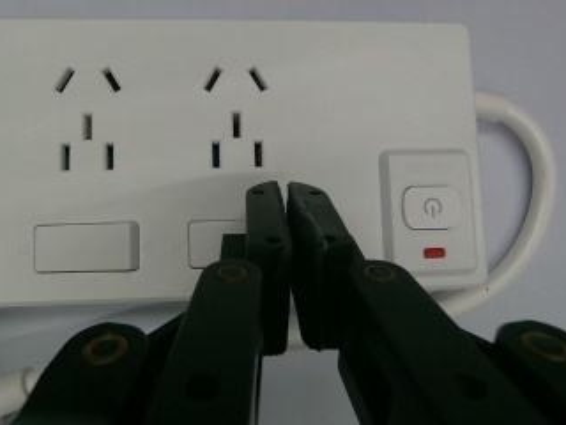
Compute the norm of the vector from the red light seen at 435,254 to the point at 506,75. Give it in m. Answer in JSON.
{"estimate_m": 0.086}
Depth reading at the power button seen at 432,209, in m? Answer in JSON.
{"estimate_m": 0.119}
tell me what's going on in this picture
a dark gripper with its jaws closed is reaching in from the bottom of the view, over a power strip lying on a plain pale surface. the strip has two sets of socket holes with nothing plugged in, plus some switches along its lower part. a cord curves around its right end.
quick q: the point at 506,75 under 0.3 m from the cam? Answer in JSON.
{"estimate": true}
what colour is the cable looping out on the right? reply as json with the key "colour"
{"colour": "white"}
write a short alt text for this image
a robot gripper held closed over a power strip.
